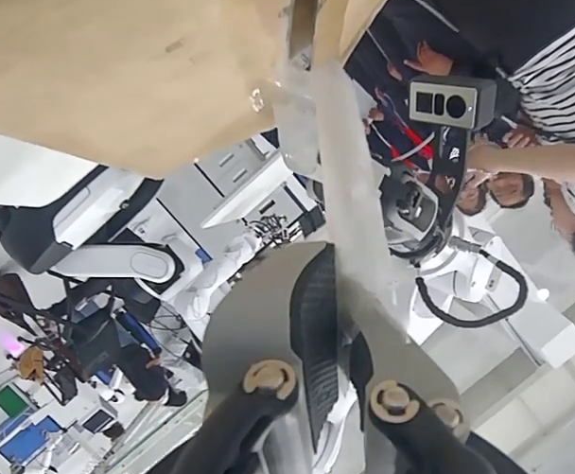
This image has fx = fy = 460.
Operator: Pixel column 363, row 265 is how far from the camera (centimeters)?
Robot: 12.9 cm
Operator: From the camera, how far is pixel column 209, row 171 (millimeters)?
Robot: 3245 mm
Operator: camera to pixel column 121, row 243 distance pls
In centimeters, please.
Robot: 217.2 cm
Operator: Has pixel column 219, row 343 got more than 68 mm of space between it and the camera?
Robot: yes
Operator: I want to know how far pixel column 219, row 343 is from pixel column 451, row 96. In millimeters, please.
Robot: 321 mm
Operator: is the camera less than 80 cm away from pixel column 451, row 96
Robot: yes
